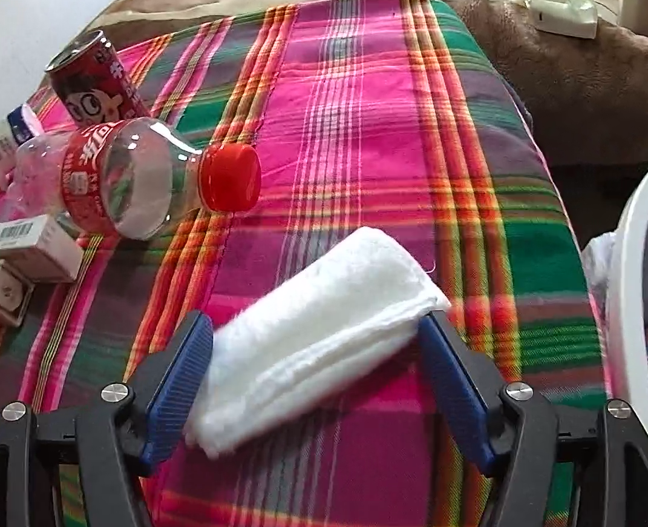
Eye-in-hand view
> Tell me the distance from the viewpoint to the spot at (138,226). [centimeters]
16.1 cm
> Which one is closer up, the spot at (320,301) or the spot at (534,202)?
the spot at (320,301)
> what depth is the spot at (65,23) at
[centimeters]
98.6 cm
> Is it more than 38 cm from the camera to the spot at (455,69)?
no
